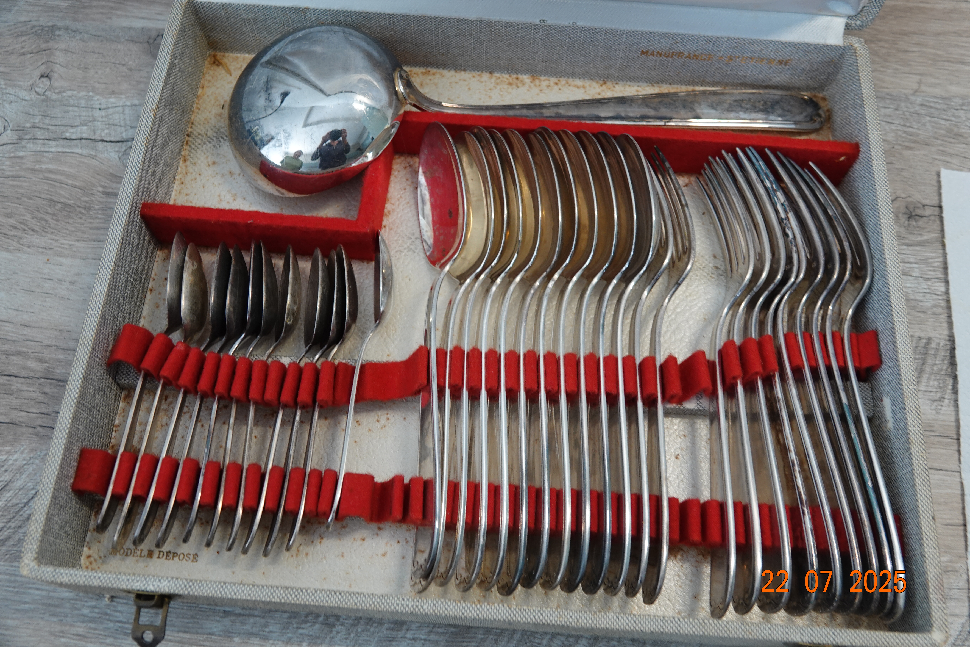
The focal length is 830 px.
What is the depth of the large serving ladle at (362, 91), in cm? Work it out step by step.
Opposite edges: (241, 166), (805, 95)
Physical size across the line of sight ≈ 28.4 cm
Apparent size = √((805 - 241)² + (166 - 95)²) = 568 px
Distance from the camera = focal length · physical size / apparent size = 830 · 28.4 / 568 = 41.5 cm
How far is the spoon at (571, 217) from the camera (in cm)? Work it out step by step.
Opposite edges: (554, 132), (548, 588)
Physical size across the line of sight ≈ 20.4 cm
Apparent size = √((554 - 548)² + (588 - 132)²) = 456 px
Distance from the camera = focal length · physical size / apparent size = 830 · 20.4 / 456 = 37.1 cm
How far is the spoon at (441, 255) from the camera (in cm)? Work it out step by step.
Opposite edges: (438, 122), (435, 573)
Physical size across the line of sight ≈ 20.4 cm
Apparent size = √((438 - 435)² + (573 - 122)²) = 451 px
Distance from the camera = focal length · physical size / apparent size = 830 · 20.4 / 451 = 37.5 cm
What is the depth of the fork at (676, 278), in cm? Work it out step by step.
Opposite edges: (665, 157), (656, 600)
Physical size across the line of sight ≈ 19.9 cm
Apparent size = √((665 - 656)² + (600 - 157)²) = 443 px
Distance from the camera = focal length · physical size / apparent size = 830 · 19.9 / 443 = 37.3 cm
